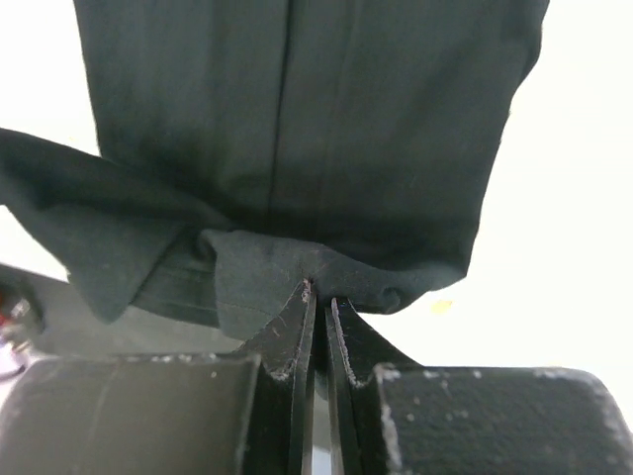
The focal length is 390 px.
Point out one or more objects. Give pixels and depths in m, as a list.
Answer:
- fabric (297, 109): 0.213 m

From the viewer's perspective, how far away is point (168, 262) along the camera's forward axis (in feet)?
0.586

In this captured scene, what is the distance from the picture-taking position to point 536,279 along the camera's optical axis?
0.689ft

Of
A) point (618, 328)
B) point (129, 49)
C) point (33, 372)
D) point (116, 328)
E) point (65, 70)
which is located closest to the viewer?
point (33, 372)

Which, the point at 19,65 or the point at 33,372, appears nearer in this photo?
the point at 33,372

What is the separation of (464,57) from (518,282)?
121 millimetres

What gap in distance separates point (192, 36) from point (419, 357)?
0.242 metres

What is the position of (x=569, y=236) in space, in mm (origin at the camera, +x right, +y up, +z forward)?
(123, 4, 194)

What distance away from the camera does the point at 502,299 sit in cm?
22.2

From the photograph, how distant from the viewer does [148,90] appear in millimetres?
239

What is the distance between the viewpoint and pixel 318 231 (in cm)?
23.8

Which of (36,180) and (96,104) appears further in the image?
(96,104)

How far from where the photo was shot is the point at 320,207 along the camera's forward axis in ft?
0.764

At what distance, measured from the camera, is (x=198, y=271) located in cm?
17.8

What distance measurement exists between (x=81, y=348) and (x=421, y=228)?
398 mm

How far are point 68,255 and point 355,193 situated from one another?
146 mm

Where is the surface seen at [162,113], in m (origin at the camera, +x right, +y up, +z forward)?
(-0.101, 0.082, 0.242)

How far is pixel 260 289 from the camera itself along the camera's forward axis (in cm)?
16.2
